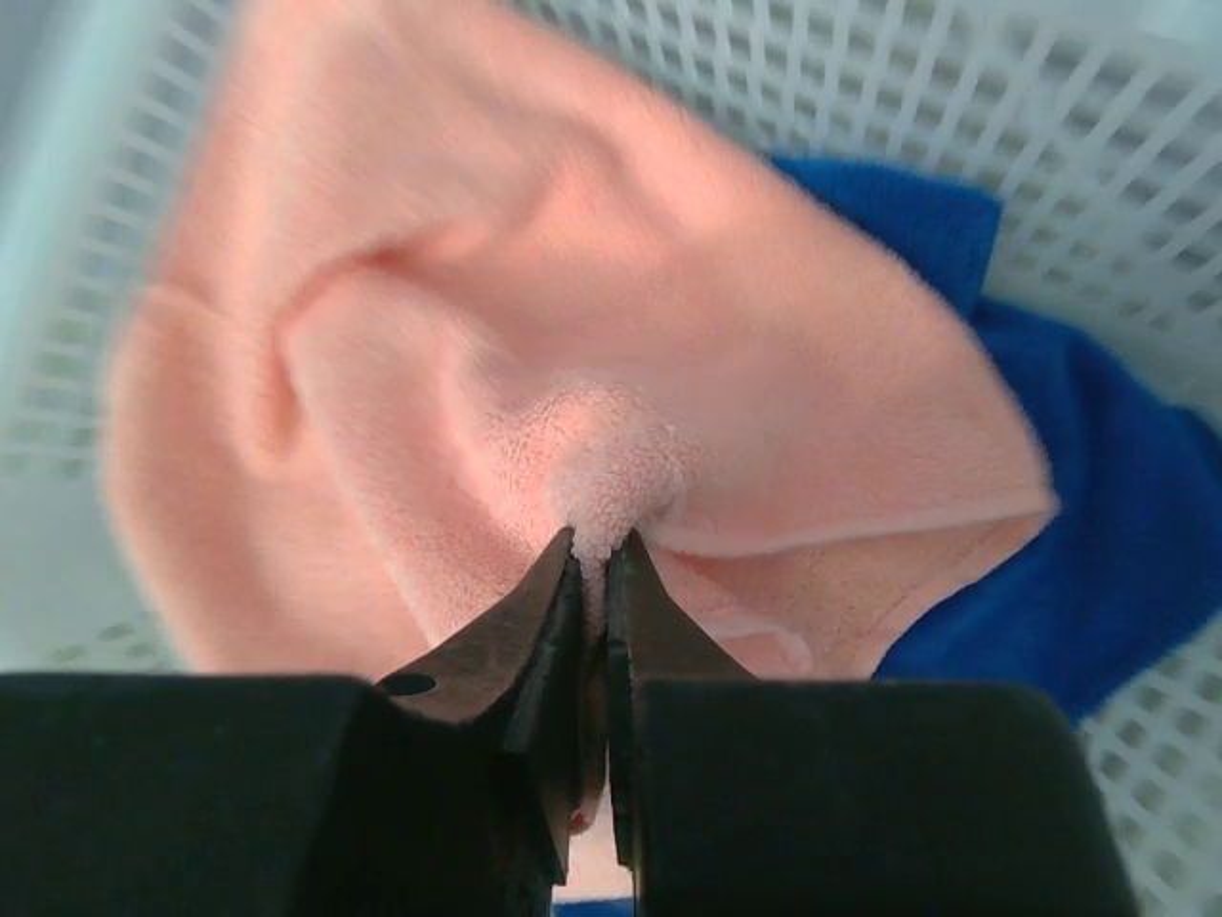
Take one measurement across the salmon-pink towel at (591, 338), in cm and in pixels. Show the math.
Actual span ≈ 24.0 cm
Endpoints: (125, 336), (973, 340)
Span in pixels = √((973 − 125)² + (340 − 336)²) = 848 px
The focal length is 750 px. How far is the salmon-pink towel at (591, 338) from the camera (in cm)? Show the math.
Depth = focal length × actual span ÷ span in pixels = 750 × 24.0 ÷ 848 = 21.2 cm
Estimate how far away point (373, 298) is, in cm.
20.6
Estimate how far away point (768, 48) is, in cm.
19.0
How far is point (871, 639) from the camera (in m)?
0.21
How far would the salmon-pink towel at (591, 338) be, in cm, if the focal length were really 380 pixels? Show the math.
Depth = focal length × actual span ÷ span in pixels = 380 × 24.0 ÷ 848 = 10.8 cm
